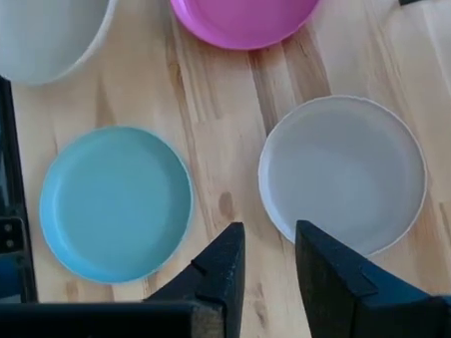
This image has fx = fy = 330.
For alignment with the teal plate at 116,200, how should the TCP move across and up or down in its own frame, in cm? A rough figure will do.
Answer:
16cm left / 11cm down
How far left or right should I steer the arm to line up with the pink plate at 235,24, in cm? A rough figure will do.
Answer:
2cm left
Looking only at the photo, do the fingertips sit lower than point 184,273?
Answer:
no
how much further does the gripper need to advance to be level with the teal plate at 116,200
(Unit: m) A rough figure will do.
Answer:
about 0.27m
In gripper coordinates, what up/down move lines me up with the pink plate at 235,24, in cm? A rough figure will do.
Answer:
10cm up
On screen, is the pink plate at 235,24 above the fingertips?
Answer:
yes
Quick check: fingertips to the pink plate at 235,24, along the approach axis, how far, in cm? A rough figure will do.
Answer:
about 36cm
